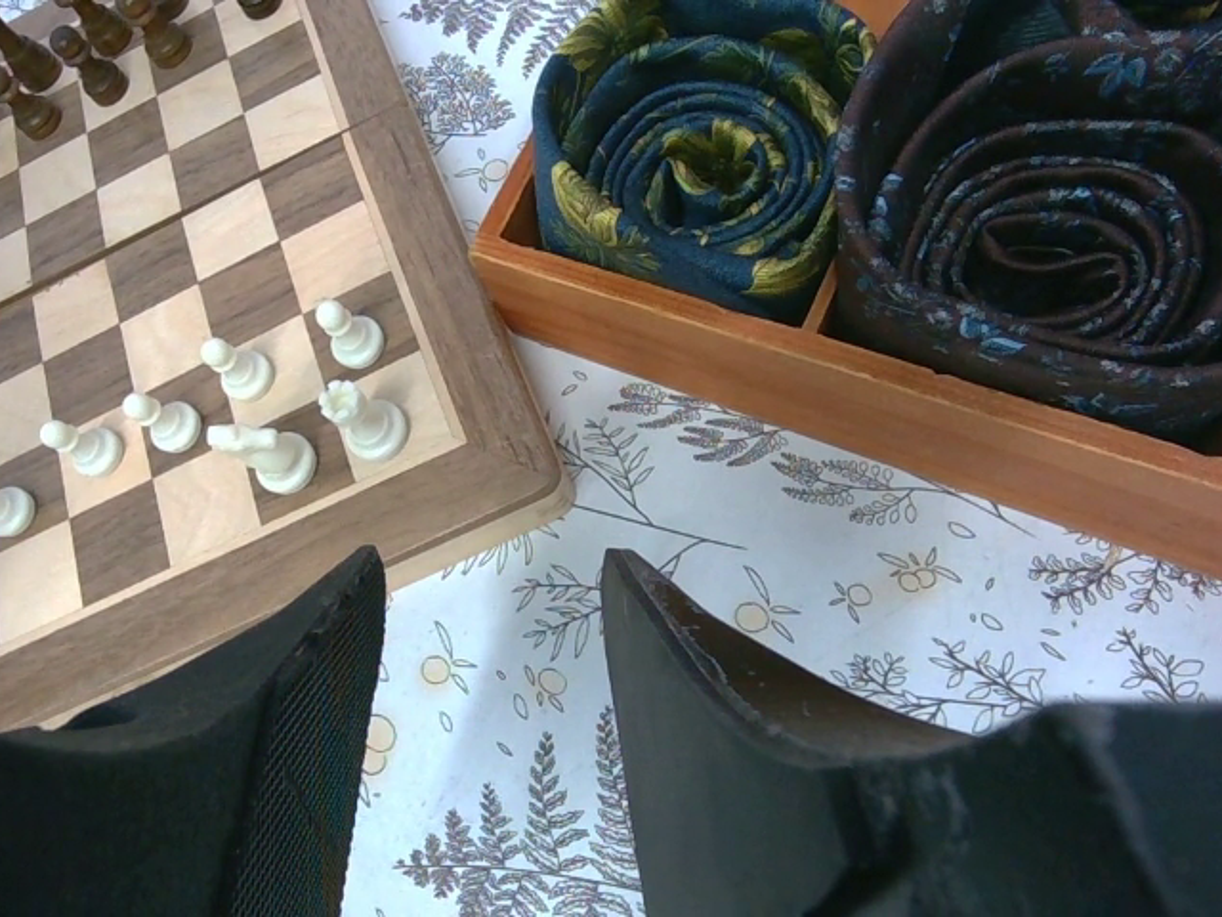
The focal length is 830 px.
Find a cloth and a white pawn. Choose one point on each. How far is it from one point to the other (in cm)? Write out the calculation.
Cloth: at (690, 86), depth ~ 22.2 cm
White pawn: at (352, 329), depth ~ 23.9 cm
Difference in the image plane ~ 11.3 cm
Depth difference = 23.9 - 22.2 = 1.7 cm
Straight-line distance = sqrt(difference in the image plane**2 + depth difference**2) = sqrt(11.3**2 + 1.7**2) = 11.4 cm
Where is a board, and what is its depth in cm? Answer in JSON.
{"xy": [218, 201], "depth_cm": 27.8}
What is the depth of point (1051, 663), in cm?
19.6
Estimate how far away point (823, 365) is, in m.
0.185
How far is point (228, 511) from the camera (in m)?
0.240
